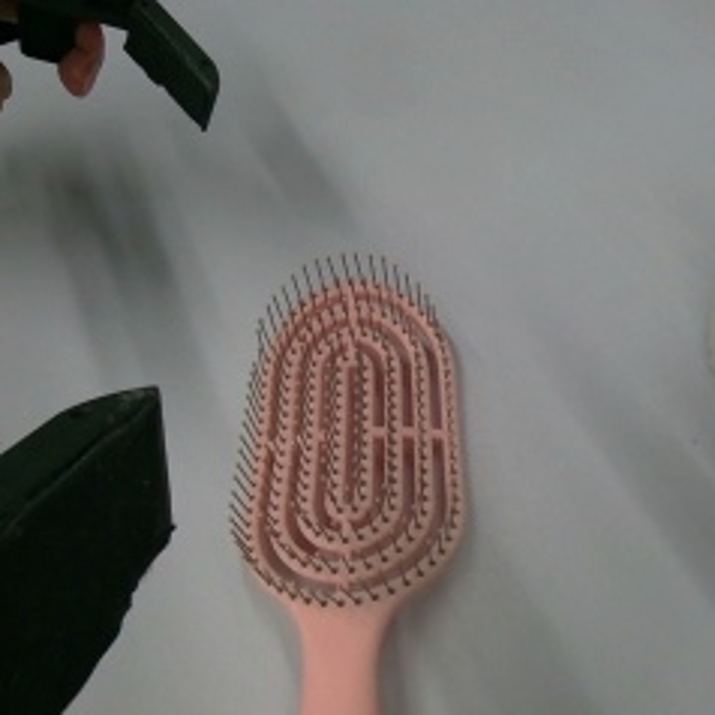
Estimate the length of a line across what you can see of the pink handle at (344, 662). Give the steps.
True span ~ 1.9 cm
Edges: (304, 662), (377, 662)
Span in the image = 377 - 304 = 73 px
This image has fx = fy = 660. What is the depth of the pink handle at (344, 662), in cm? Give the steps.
Distance from the camera = focal length * true span / span in the image = 660 * 1.9 / 73 = 17.2 cm
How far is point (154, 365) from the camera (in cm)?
25.7
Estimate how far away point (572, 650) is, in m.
0.188
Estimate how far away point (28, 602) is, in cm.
6.1
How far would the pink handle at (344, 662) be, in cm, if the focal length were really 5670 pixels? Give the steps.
Distance from the camera = focal length * true span / span in the image = 5670 * 1.9 / 73 = 147.6 cm
